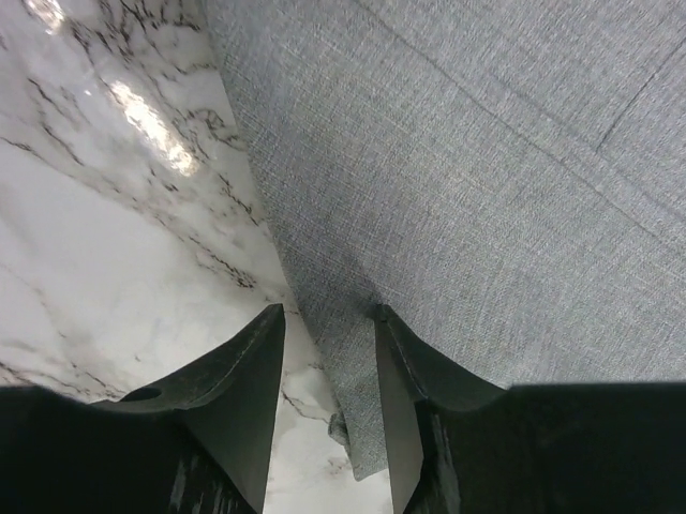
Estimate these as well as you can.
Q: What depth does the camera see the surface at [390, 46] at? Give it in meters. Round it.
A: 0.14 meters
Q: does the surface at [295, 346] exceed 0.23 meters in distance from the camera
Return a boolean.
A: false
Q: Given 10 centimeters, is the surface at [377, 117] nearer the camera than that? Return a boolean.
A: false
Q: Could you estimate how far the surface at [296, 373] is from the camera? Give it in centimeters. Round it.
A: 19 centimeters
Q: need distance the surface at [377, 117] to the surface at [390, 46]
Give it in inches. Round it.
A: 1 inch
